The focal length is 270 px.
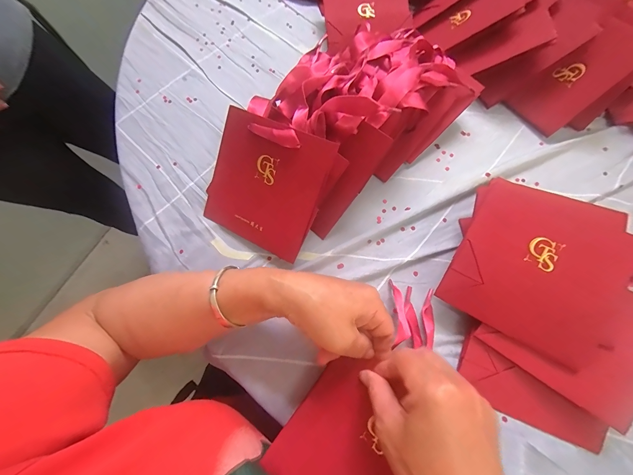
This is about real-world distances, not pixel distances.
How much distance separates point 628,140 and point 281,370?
577 mm

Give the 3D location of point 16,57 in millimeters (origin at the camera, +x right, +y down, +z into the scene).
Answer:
(-477, -286, 430)

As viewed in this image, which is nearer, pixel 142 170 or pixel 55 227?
pixel 142 170

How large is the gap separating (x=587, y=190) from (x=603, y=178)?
0.035 metres

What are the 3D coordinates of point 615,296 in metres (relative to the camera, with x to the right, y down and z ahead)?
(0.285, 0.056, 0.258)

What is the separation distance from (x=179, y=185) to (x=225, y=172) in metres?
0.088

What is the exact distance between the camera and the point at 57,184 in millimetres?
630

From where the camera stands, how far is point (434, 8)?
44.5cm

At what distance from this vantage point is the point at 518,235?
27.7 centimetres

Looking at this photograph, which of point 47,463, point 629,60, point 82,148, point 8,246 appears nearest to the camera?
point 47,463

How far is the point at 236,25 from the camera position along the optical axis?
1.633 feet

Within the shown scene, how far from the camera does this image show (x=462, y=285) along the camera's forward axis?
278 millimetres

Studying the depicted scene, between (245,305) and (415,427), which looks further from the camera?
(245,305)

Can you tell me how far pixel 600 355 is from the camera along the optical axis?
0.252m

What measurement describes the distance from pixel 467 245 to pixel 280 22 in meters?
0.510

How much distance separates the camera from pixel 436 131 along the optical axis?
0.367 meters

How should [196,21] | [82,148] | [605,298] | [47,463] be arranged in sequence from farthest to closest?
[82,148] > [196,21] > [605,298] > [47,463]

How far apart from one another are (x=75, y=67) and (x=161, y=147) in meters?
0.386

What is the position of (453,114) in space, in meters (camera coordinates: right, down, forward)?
(0.186, -0.166, 0.368)

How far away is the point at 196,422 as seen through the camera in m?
0.228

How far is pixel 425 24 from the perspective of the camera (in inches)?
17.69

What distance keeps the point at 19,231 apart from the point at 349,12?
892 millimetres

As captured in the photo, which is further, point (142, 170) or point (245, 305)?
point (142, 170)
